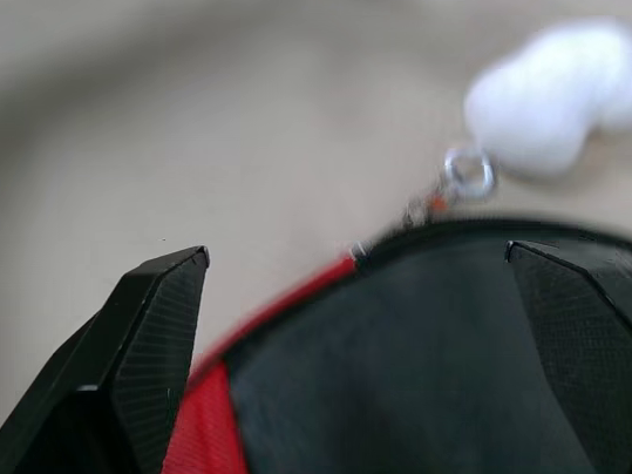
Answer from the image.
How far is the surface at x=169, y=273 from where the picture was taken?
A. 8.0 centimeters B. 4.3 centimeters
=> A. 8.0 centimeters
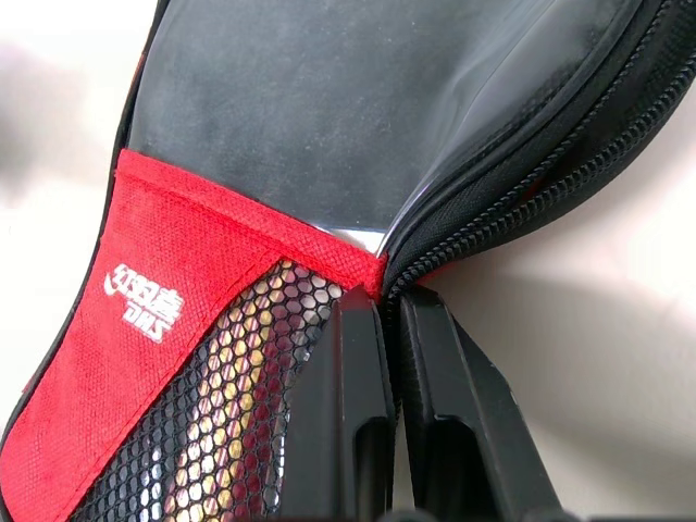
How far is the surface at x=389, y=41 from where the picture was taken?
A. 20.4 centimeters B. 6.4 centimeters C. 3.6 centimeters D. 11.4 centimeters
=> D. 11.4 centimeters
